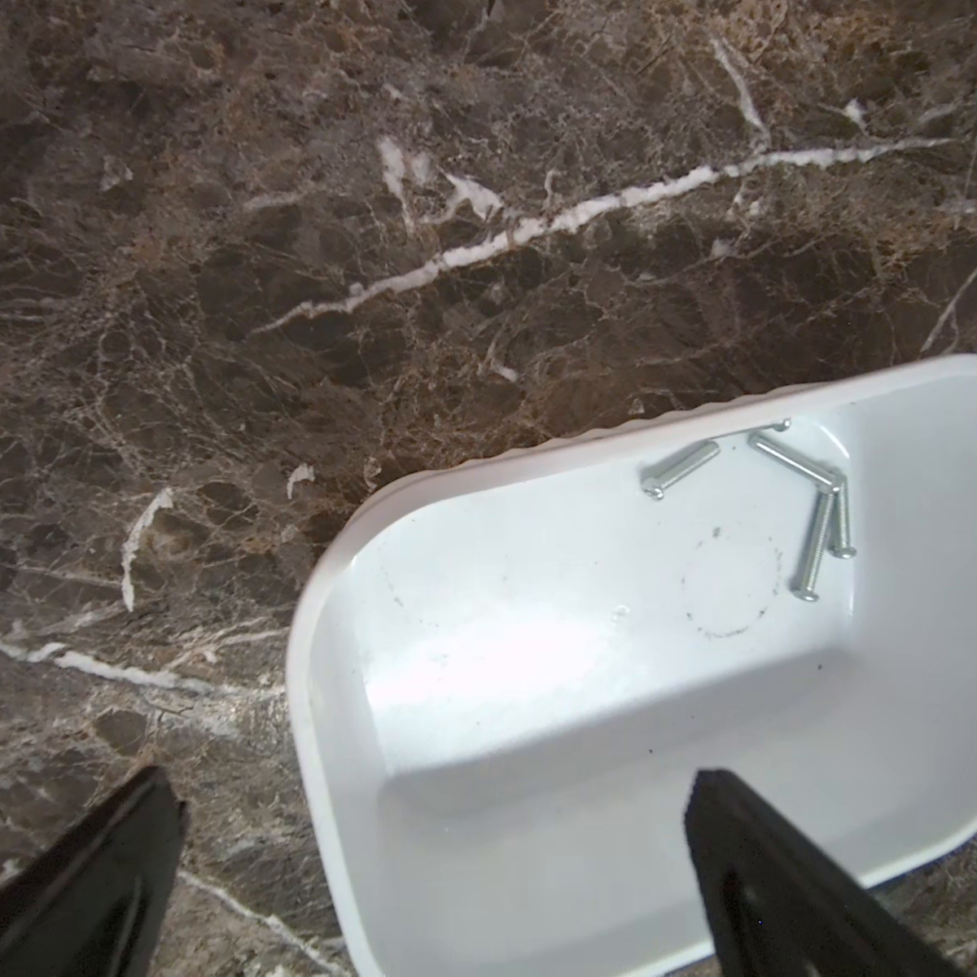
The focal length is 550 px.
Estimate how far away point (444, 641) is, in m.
0.21
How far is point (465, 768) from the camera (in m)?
0.22
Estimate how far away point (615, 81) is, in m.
0.19
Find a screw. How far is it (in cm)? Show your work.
Position in the image: (803, 588)
Edge pixels: (803, 599), (825, 491)
Size in pixels = √((825 − 803)² + (599 − 491)²) = 110 px
True size ≈ 4.4 cm
Depth = focal length × true size / size in pixels = 550 × 4.4 / 110 = 22.0 cm
